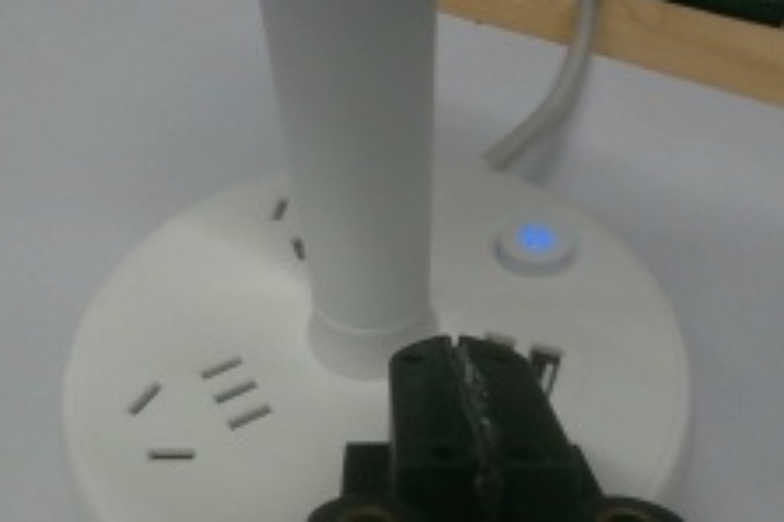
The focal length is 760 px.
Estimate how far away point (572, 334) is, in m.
0.143
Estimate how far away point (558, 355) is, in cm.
13.9
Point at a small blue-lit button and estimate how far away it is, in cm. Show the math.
Location: (533, 243)
Opposite edges: (498, 248), (572, 248)
Size in the image = 572 - 498 = 74 px
Real size ≈ 1.5 cm
Depth = focal length · real size / size in the image = 760 · 1.5 / 74 = 15.4 cm
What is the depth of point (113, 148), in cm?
24.0
